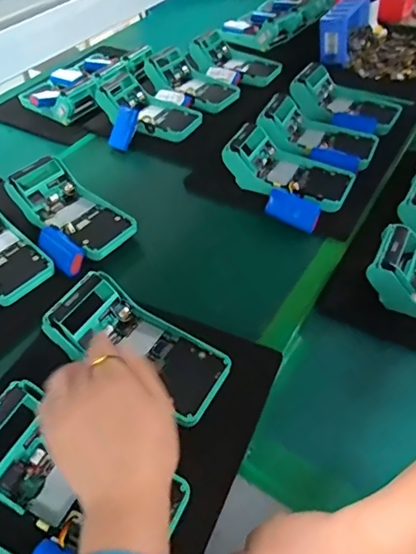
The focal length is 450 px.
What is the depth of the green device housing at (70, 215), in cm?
58.5
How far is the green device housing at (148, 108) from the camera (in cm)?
76.0
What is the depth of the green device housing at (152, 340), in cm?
43.5
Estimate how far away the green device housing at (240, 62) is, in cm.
88.1
